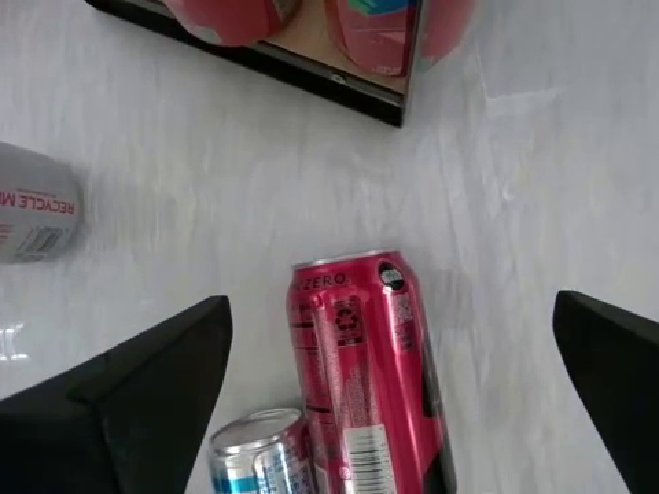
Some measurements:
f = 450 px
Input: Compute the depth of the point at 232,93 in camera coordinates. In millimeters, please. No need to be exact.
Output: 266
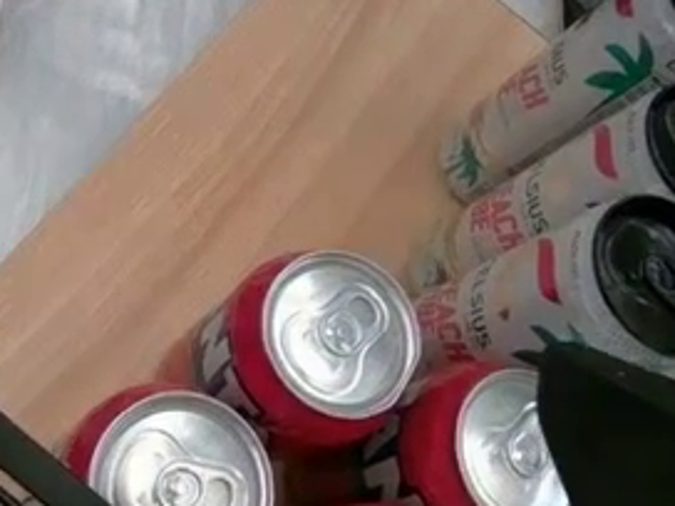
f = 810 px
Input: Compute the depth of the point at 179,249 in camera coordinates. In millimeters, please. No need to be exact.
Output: 373
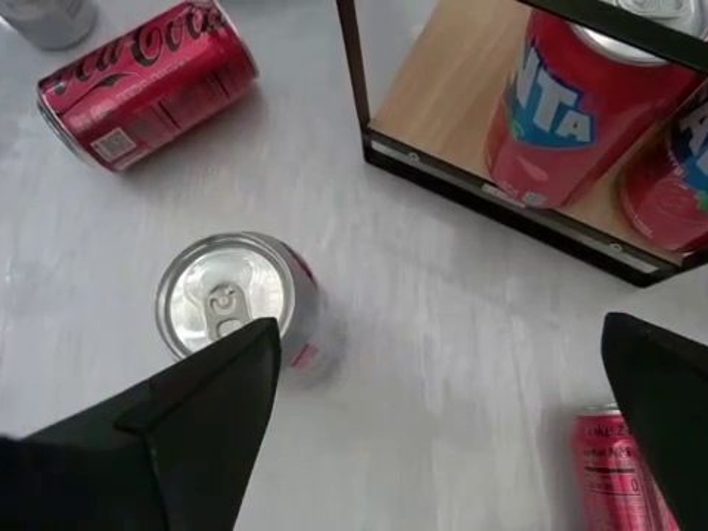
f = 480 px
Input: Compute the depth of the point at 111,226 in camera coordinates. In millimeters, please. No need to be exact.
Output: 339
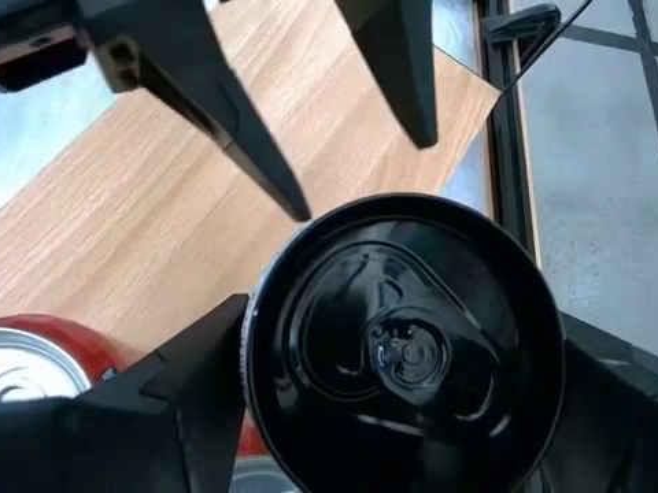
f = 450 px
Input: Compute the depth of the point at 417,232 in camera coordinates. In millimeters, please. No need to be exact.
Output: 91
